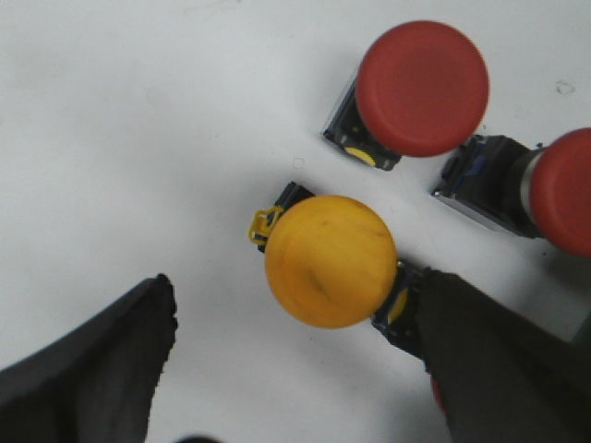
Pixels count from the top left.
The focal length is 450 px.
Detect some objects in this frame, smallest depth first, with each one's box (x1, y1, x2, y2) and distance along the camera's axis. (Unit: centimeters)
1. orange round cap: [265, 196, 397, 328], 12.9 cm
2. red round cap: [356, 21, 489, 157], 12.9 cm
3. red round cap: [530, 128, 591, 257], 13.3 cm

